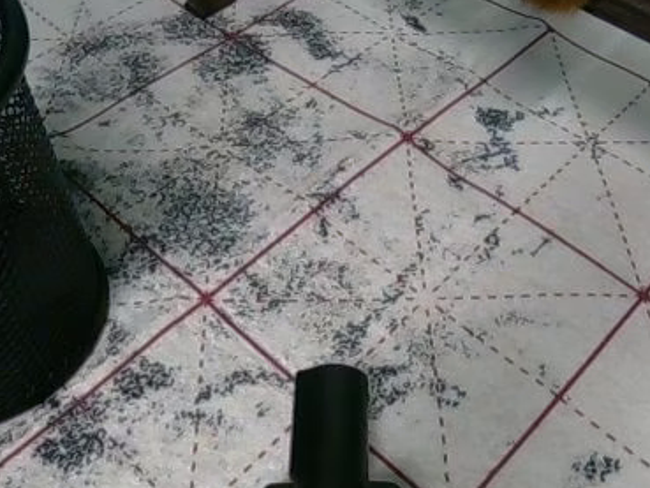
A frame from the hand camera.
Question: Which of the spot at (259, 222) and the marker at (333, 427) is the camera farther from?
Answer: The spot at (259, 222)

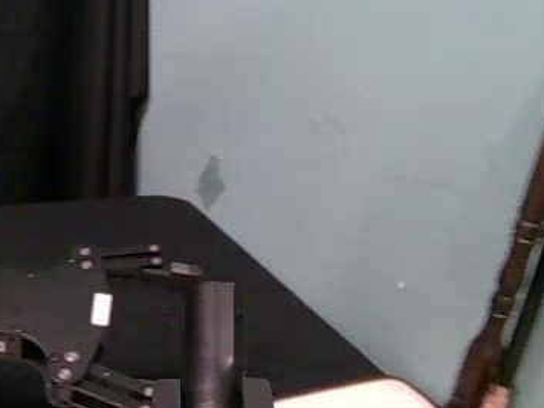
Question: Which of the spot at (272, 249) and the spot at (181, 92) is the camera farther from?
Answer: The spot at (181, 92)

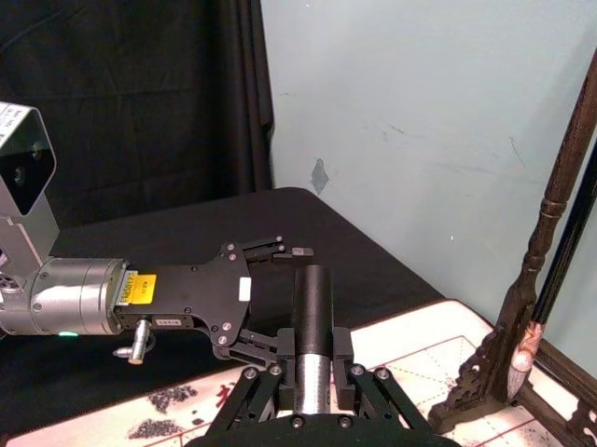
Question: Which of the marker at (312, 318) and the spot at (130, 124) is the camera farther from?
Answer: The spot at (130, 124)

